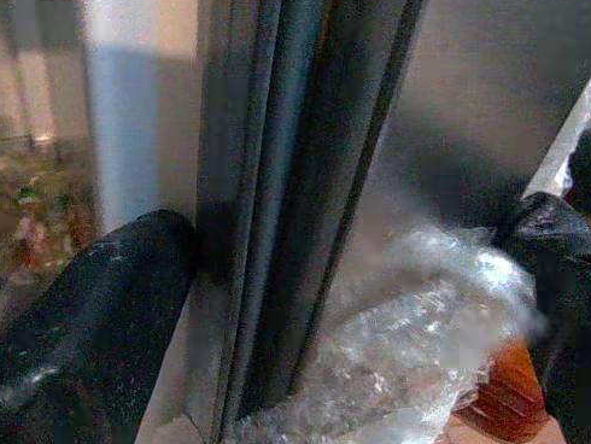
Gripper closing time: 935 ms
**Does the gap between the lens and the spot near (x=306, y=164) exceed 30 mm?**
yes

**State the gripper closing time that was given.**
The gripper closing time is 935 ms.

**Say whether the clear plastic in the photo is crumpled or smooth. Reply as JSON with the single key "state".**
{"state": "crumpled"}

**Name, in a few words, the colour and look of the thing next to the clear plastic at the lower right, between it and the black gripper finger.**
A reddish-orange object

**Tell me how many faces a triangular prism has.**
A triangular prism has five faces.

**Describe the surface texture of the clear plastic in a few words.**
Shiny and wrinkled

